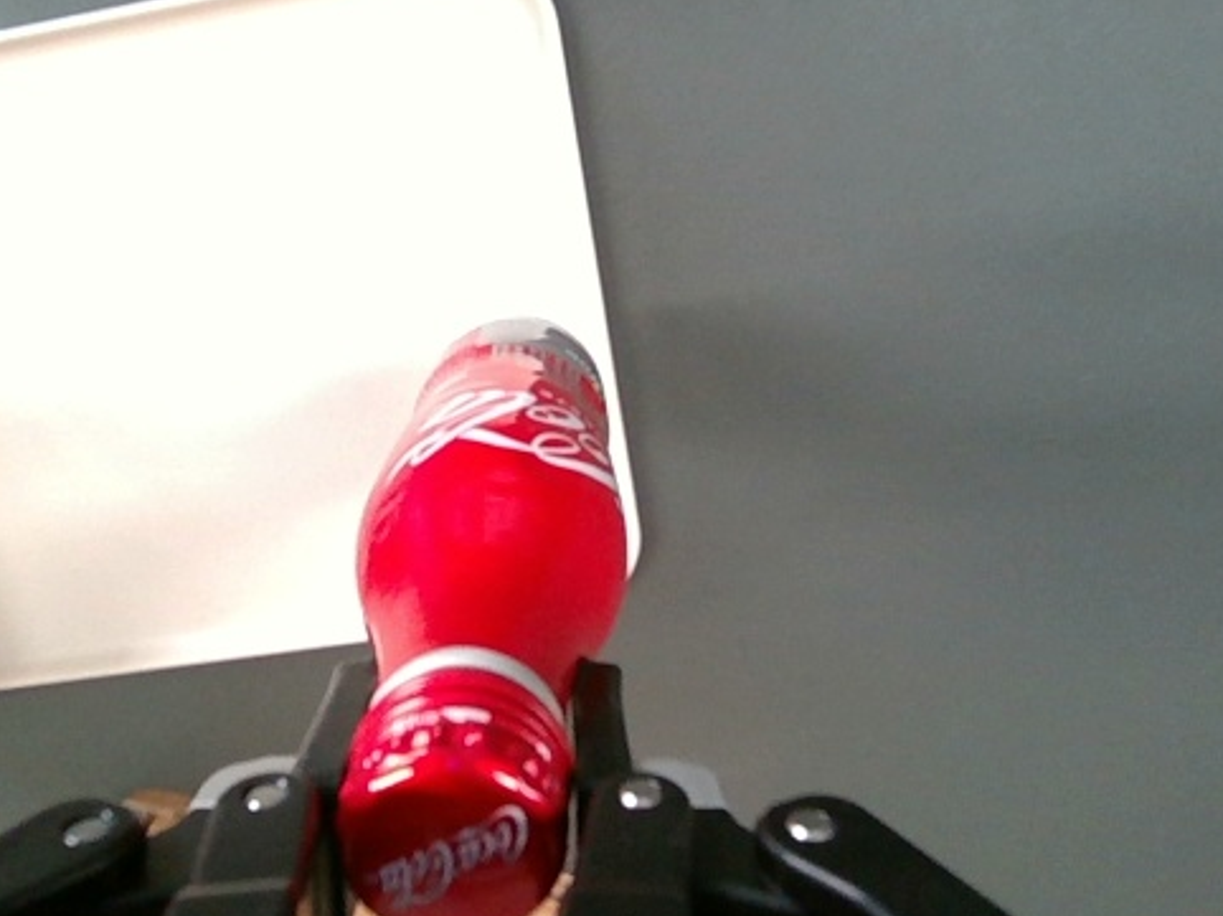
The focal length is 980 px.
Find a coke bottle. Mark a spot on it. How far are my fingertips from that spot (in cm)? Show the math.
Where the fingertips would meet: pixel (465, 718), depth: about 15.5 cm
Coke bottle: pixel (493, 513), depth: about 14.9 cm
Forward = object depth - fingertip depth = 14.9 - 15.5 = -0.6 cm
Right of the fingertips: about 0.5 cm
Down from the fingertips: about -3.3 cm
Total distance = sqrt(forward^2 + right^2 + down^2) = sqrt((-0.6)^2 + 0.5^2 + (-3.3)^2) = 3.4 cm
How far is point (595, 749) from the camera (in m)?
0.121
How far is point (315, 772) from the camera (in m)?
0.119
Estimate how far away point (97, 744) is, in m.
0.422
